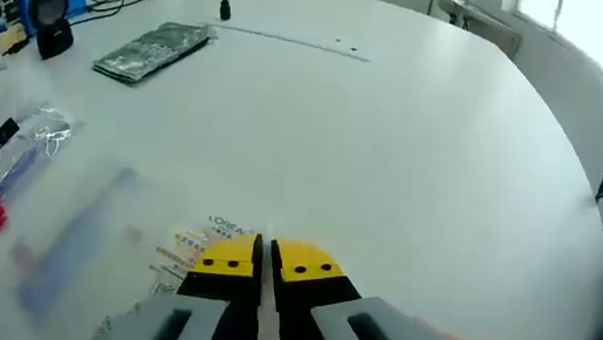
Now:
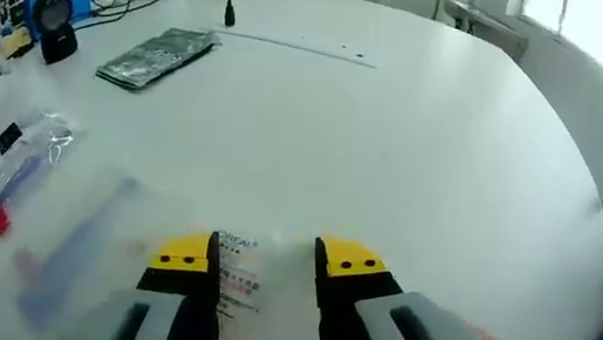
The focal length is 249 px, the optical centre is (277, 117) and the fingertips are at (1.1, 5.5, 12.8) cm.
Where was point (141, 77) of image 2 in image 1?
[137, 71]
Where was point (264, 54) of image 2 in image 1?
[259, 48]
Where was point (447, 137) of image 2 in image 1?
[441, 130]
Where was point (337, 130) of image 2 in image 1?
[333, 121]
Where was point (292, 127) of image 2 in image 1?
[288, 117]
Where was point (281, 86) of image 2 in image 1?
[278, 78]
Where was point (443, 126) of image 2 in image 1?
[437, 118]
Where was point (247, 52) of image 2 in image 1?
[243, 45]
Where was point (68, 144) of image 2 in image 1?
[65, 138]
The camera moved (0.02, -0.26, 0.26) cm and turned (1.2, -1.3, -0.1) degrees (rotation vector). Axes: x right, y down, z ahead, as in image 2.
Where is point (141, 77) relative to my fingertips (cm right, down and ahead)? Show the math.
In image 1: (137, 71)
Lens distortion: too large to triangulate
Depth: about 25.1 cm
Right of the camera: about -15.6 cm
Down from the camera: about -4.5 cm
From the fingertips = (right, down, depth) - fingertips = (-15.6, -4.5, 25.1) - (1.1, 5.5, 12.8) = (-16.7, -10.0, 12.3) cm
Between the fingers? no
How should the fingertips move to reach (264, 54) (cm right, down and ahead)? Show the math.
In image 1: (259, 48)
Lens distortion: small
Without the rotation = (259, 48) rotated by (-1.2, 1.3, 0.1) degrees = (265, 54)
Shift in x = 265 - 264 = 1 px, too small to triangulate
Depth: about 32.3 cm
Right of the camera: about -1.8 cm
Down from the camera: about -8.4 cm
From the fingertips = (right, down, depth) - fingertips = (-1.8, -8.4, 32.3) - (1.1, 5.5, 12.8) = (-2.9, -13.9, 19.5) cm
Between the fingers? no
